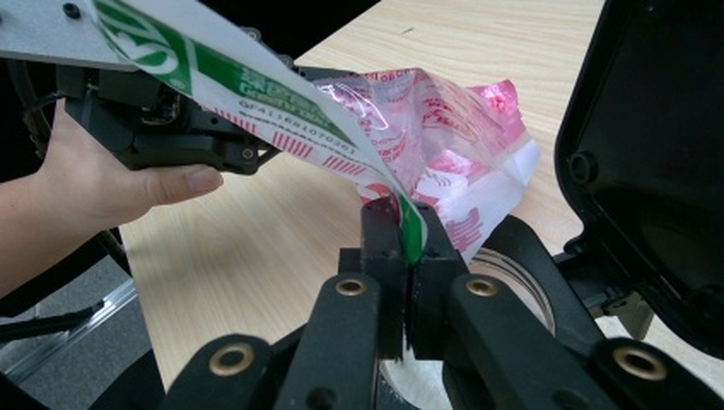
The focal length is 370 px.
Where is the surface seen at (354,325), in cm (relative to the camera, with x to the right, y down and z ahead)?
(-0.1, 2.0, 6.2)

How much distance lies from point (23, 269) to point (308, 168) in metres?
0.207

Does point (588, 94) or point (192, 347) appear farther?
point (192, 347)

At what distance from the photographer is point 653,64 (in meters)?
0.085

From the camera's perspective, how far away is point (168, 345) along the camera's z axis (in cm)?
25.7

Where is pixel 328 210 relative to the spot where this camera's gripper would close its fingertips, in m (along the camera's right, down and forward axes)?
(-0.034, -0.002, 0.176)

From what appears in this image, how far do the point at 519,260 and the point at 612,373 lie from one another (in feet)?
0.234

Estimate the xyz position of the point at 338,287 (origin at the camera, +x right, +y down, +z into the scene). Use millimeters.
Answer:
(-4, 16, 72)

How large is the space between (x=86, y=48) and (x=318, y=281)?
17.6cm

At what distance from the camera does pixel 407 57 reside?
1.295 ft

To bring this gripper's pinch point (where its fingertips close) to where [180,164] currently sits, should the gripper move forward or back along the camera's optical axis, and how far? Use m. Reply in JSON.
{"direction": "forward", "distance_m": 0.071}

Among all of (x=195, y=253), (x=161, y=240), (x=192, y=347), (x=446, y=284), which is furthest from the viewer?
(x=161, y=240)

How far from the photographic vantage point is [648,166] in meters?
0.093

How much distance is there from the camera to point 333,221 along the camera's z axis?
0.917 feet

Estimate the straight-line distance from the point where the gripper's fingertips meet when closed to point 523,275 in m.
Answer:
0.050

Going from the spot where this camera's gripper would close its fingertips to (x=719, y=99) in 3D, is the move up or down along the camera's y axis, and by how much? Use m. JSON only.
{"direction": "up", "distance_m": 0.027}

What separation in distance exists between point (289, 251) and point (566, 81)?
0.253 m

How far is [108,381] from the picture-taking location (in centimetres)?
106.3

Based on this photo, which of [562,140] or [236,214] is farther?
[236,214]

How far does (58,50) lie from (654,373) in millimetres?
163

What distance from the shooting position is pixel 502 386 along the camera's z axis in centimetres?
5.2

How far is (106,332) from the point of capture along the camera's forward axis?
118.8cm

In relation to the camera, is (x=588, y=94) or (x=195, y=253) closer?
(x=588, y=94)

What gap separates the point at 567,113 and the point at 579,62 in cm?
23.5

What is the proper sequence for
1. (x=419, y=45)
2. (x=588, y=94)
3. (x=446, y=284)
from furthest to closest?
(x=419, y=45), (x=588, y=94), (x=446, y=284)

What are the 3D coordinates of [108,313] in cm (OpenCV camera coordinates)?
(-85.0, 36.6, 123.7)

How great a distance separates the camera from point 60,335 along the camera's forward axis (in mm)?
1233
